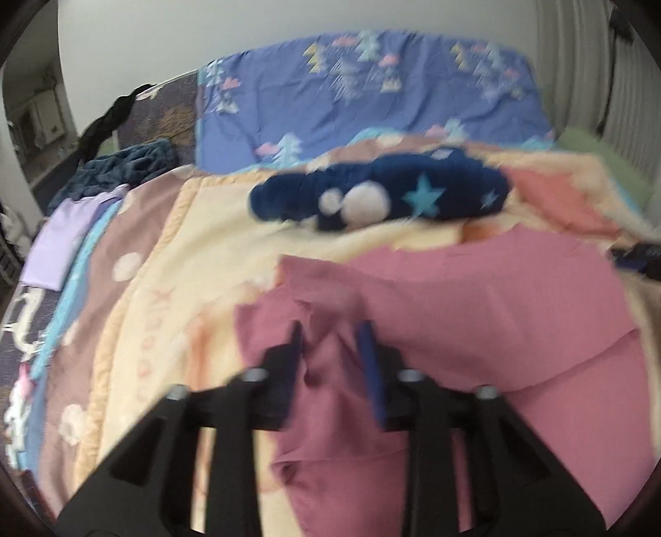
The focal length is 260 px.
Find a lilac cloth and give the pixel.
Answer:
(68, 230)

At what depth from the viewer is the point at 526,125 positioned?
0.708 meters

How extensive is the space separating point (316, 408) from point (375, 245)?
0.181 metres

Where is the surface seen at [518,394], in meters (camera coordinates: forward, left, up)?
(0.147, -0.153, -0.105)

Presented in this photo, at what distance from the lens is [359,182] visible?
1.034ft

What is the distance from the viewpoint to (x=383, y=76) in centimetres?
71.4

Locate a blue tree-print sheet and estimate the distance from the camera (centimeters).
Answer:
(371, 93), 73.9 centimeters

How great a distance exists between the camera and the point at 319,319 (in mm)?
200

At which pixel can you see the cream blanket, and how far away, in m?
[205,255], 0.349 m

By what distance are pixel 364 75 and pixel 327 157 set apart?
44.9 cm

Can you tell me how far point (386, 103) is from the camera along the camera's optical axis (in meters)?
0.750

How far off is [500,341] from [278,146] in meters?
0.826

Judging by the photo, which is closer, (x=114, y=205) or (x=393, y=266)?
(x=393, y=266)

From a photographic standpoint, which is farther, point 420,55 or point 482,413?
point 420,55

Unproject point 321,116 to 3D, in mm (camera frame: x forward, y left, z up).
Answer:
(766, 32, 520)

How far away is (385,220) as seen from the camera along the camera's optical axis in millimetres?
320

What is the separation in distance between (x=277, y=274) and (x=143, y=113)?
1.081 metres

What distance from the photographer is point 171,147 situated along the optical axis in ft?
2.494

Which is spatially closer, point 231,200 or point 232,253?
point 232,253

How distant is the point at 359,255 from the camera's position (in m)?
0.272

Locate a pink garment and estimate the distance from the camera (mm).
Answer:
(476, 309), 207 mm
